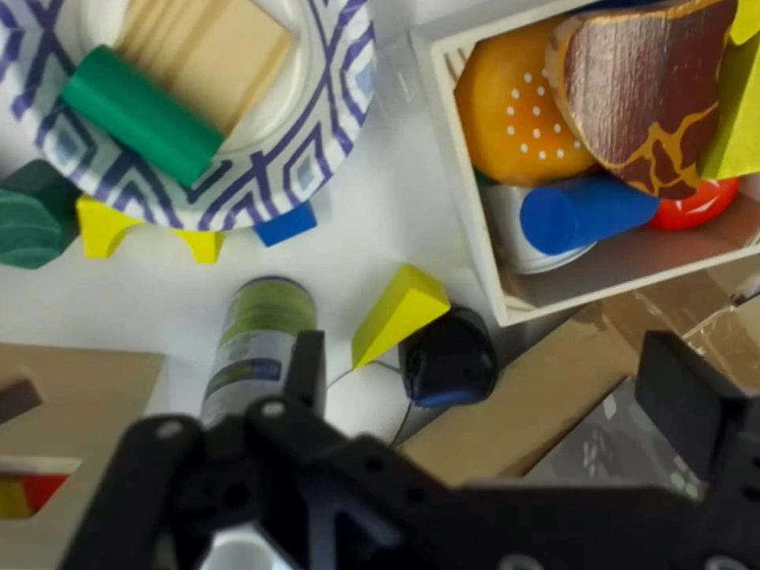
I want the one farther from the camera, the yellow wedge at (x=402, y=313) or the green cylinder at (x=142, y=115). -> My answer is the yellow wedge.
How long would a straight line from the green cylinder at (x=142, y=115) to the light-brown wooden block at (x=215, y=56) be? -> That's roughly 4 centimeters.
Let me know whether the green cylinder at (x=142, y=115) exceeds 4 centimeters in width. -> No.
